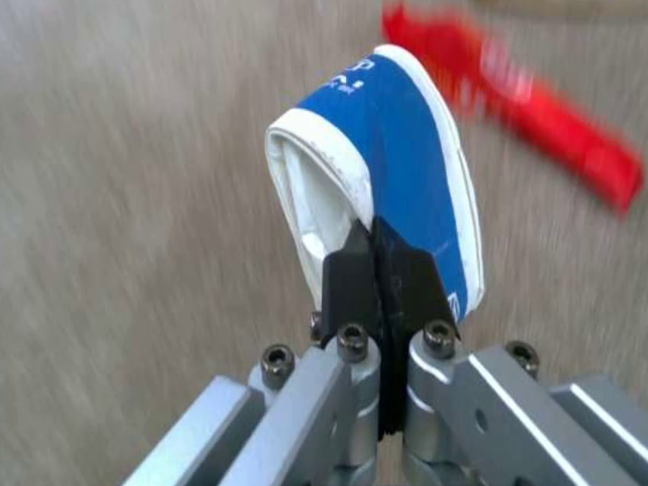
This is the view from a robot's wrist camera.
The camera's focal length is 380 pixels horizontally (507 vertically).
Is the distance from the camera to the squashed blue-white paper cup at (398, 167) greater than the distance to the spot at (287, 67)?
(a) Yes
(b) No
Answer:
b
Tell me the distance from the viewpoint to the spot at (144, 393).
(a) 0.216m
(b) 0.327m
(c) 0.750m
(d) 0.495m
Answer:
a
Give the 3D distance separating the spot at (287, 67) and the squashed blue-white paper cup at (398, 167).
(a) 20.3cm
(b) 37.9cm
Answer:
a
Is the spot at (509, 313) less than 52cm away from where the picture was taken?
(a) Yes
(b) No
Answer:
a
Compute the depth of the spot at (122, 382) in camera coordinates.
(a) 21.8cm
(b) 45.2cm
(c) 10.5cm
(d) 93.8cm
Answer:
a
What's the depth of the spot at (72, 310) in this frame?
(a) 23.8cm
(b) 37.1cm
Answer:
a
